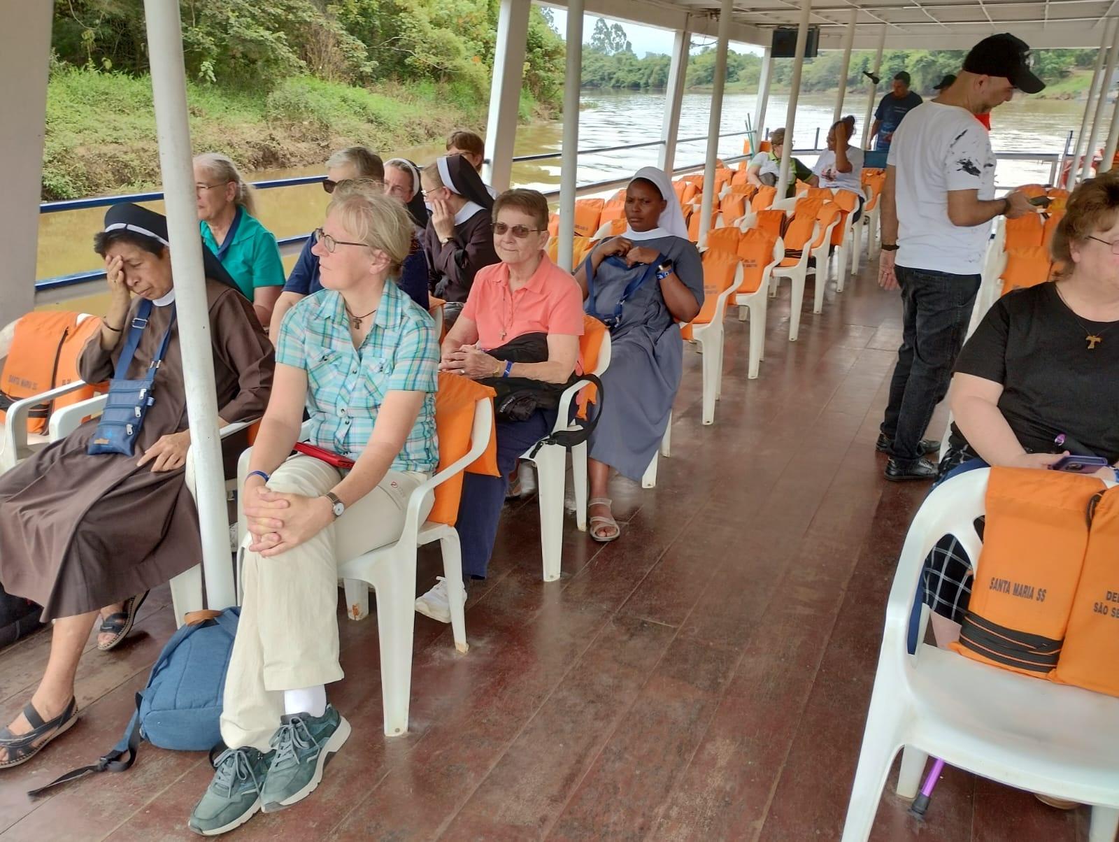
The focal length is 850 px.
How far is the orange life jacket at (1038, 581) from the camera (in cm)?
147.5
